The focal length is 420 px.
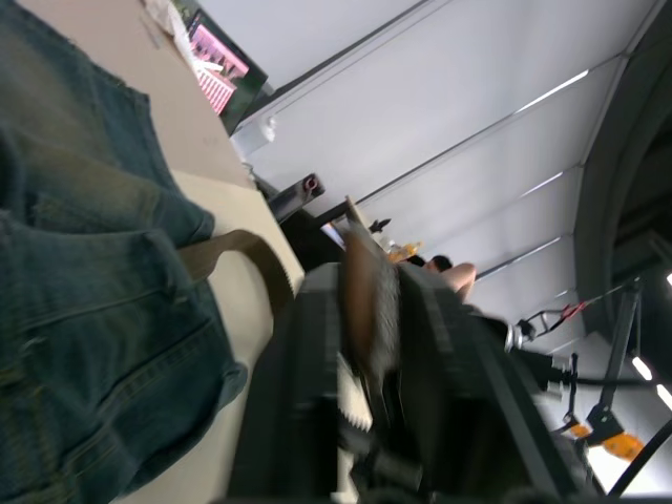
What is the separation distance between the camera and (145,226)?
306 mm

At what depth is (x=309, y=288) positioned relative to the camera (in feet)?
0.257

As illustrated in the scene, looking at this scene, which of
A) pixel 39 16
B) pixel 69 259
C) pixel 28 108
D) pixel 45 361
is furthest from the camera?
pixel 39 16

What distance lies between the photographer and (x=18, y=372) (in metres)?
0.149

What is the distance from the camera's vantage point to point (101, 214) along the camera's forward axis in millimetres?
267

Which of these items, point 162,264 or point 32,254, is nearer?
point 32,254

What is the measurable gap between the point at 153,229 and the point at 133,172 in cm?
8.1

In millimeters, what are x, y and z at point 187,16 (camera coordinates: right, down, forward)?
(-282, -448, 788)

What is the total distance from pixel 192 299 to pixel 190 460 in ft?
0.341

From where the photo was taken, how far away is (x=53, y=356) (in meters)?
0.168

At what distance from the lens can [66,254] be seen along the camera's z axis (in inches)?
8.29

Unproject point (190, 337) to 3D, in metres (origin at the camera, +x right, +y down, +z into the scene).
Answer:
(-0.094, 0.058, 0.271)

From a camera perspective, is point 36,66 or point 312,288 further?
point 36,66

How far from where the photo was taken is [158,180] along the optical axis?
383mm

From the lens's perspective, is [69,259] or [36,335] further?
[69,259]

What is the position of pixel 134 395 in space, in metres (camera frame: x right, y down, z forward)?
(-0.103, 0.076, 0.212)

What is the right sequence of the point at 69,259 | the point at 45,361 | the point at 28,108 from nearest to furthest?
the point at 45,361
the point at 69,259
the point at 28,108

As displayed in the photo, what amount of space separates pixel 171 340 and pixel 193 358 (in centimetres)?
1.9

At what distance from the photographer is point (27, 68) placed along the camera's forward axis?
290mm

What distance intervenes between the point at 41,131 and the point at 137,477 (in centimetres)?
21.9

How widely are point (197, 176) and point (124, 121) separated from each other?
11.2 cm

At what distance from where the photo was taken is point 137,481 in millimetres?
197

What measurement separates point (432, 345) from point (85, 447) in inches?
6.45
